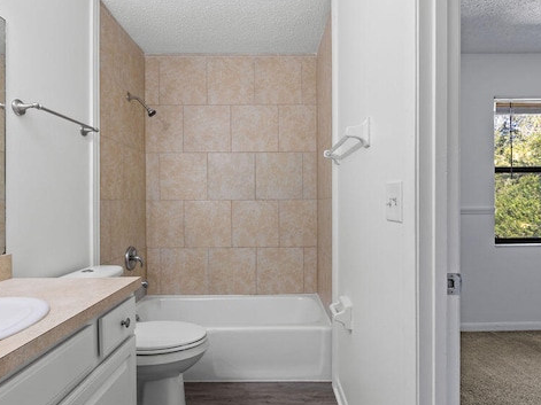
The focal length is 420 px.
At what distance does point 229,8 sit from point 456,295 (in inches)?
84.5

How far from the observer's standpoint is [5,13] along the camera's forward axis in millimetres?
1587

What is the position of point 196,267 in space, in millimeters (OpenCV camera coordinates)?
(-570, 509, 3234)

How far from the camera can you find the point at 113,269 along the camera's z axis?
2.11m

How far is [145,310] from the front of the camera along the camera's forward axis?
9.68ft

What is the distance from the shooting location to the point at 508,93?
332 cm

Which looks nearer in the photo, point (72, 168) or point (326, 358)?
point (72, 168)

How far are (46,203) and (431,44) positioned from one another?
1.67m

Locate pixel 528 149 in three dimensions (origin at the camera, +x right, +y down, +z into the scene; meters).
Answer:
(2.17, -0.44, 3.45)

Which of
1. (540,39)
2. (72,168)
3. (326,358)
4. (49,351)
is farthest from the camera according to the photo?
(540,39)

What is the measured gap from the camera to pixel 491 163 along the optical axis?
10.8 feet

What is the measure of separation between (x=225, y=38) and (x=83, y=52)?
1.05 m

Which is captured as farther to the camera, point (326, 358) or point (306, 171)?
point (306, 171)

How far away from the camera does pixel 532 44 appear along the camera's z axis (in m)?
3.14

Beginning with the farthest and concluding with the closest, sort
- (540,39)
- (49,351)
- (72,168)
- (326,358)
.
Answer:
(540,39) → (326,358) → (72,168) → (49,351)

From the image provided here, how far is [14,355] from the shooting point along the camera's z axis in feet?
2.63

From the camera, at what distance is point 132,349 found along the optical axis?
4.86 feet

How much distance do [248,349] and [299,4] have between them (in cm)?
207

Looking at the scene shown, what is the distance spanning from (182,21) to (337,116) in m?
1.18

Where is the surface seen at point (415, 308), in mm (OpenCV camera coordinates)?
(369, 269, 1051)

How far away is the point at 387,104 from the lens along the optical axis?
1330 mm

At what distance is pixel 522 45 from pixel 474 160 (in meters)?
0.92
